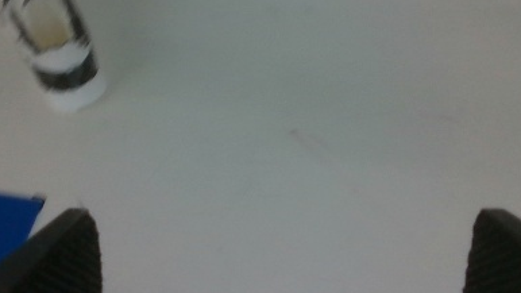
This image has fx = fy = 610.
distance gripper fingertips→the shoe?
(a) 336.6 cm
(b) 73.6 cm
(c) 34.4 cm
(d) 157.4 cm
(c)
